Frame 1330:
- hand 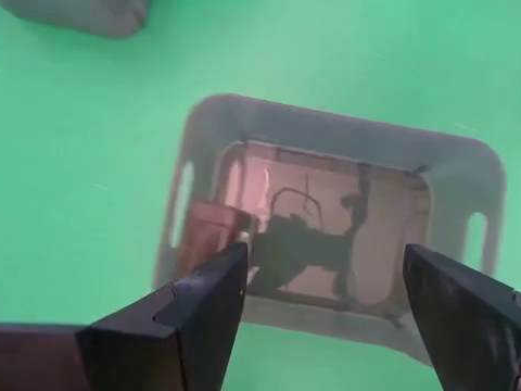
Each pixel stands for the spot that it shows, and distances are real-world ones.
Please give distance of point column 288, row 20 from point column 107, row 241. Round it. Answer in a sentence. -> Measured in 3D, the distance from point column 288, row 20 to point column 107, row 241 is 24 cm.
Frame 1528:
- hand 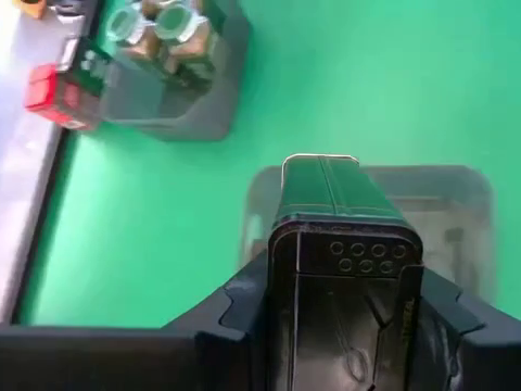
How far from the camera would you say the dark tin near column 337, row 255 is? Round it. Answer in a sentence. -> Measured from the camera, the dark tin near column 337, row 255 is 7 cm away.
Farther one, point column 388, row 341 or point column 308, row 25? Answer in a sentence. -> Comparing how far point column 388, row 341 and point column 308, row 25 are from the camera, the farther is point column 308, row 25.
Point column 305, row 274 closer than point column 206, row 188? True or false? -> true
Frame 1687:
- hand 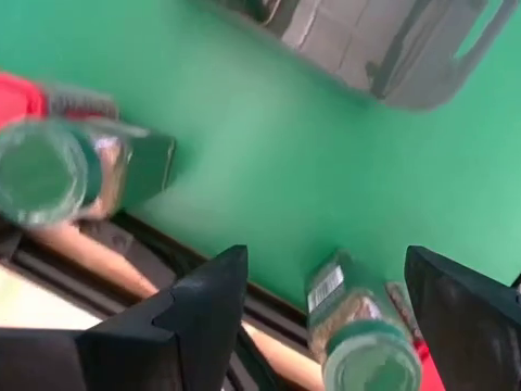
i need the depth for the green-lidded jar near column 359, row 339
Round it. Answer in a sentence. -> The camera depth at the green-lidded jar near column 359, row 339 is 14 cm.
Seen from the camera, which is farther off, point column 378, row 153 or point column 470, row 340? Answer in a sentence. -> Comparing point column 378, row 153 with point column 470, row 340, the object at greater depth is point column 378, row 153.
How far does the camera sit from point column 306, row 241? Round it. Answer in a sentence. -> Point column 306, row 241 has a depth from the camera of 25 cm.
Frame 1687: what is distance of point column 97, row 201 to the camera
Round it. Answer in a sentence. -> The camera sees point column 97, row 201 at a depth of 16 cm.
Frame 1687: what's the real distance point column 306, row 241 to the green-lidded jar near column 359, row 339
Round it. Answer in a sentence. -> The actual distance between point column 306, row 241 and the green-lidded jar near column 359, row 339 is close to 11 cm.
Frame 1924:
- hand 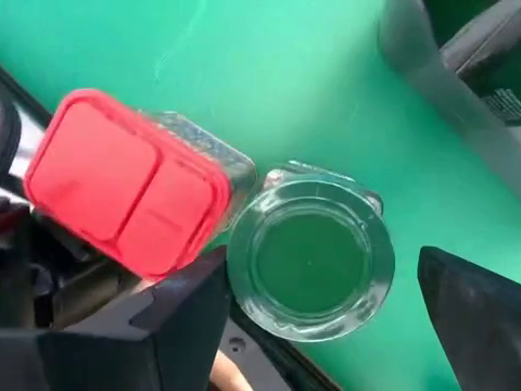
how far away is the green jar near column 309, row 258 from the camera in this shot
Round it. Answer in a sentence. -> The green jar near column 309, row 258 is at a depth of 10 cm.
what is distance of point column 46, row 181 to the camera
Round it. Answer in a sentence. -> From where the picture was taken, point column 46, row 181 is about 13 cm away.
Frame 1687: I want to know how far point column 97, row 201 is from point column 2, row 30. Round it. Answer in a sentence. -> A straight line from point column 97, row 201 to point column 2, row 30 would be 18 cm long.
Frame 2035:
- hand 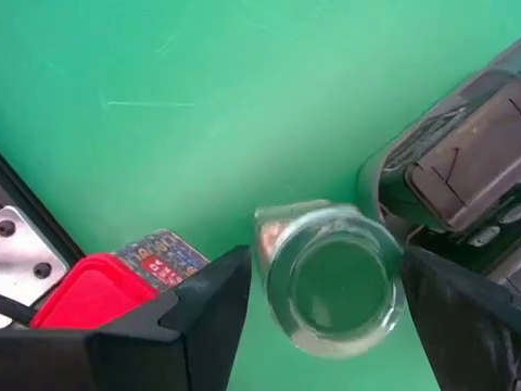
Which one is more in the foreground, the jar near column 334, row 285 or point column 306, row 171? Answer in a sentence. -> Of the jar near column 334, row 285 and point column 306, row 171, the one in front from the camera's view is the jar near column 334, row 285.
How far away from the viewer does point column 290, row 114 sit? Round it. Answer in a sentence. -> In this image, the depth of point column 290, row 114 is roughly 21 cm.
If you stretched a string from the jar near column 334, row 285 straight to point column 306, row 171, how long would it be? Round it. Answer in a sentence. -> Measured in 3D, the distance from the jar near column 334, row 285 to point column 306, row 171 is 12 cm.
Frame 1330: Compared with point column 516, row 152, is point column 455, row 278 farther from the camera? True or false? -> false
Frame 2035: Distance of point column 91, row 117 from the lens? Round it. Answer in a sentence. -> From the lens, point column 91, row 117 is about 22 cm away.
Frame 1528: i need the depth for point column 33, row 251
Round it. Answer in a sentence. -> The z-distance from the camera to point column 33, row 251 is 54 cm.
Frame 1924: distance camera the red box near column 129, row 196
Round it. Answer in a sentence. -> The z-distance from the camera to the red box near column 129, row 196 is 12 cm.
